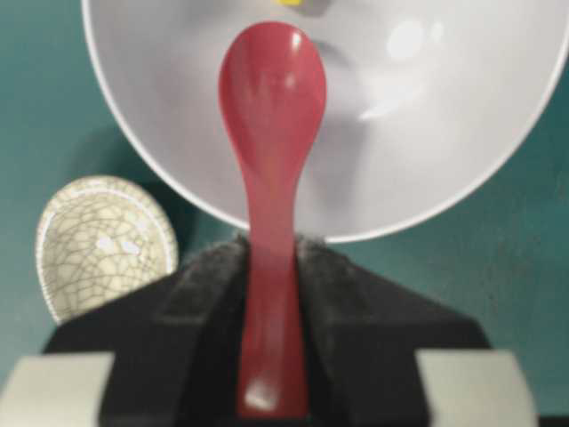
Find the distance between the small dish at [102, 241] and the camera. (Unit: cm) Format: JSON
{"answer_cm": 27.1}
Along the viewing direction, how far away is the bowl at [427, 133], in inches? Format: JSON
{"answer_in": 8.3}
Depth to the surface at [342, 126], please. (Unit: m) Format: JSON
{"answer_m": 0.229}
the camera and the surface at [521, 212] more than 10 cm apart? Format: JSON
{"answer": true}
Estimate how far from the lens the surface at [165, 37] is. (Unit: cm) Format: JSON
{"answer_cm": 20.6}
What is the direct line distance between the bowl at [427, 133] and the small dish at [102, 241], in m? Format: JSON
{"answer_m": 0.155}
